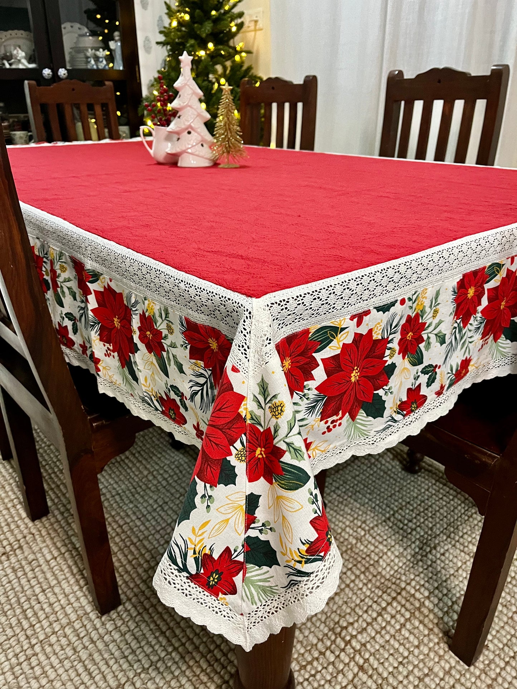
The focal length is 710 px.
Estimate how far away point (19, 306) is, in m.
1.306
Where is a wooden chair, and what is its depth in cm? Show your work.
Pixel: (448, 94)
Endpoints: (383, 120), (505, 101)
Size in pixels = √((505 - 383)² + (120 - 101)²) = 123 px
Physical size ≈ 40.4 cm
Depth = focal length × physical size / size in pixels = 710 × 40.4 / 123 = 233.2 cm
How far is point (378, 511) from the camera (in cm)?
202.0
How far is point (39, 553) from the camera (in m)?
1.890
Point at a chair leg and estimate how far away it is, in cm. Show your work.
Pixel: (92, 529)
Endpoints: (78, 449), (108, 612)
Size in pixels = √((108 - 78)² + (612 - 449)²) = 166 px
Physical size ≈ 37.3 cm
Depth = focal length × physical size / size in pixels = 710 × 37.3 / 166 = 159.5 cm
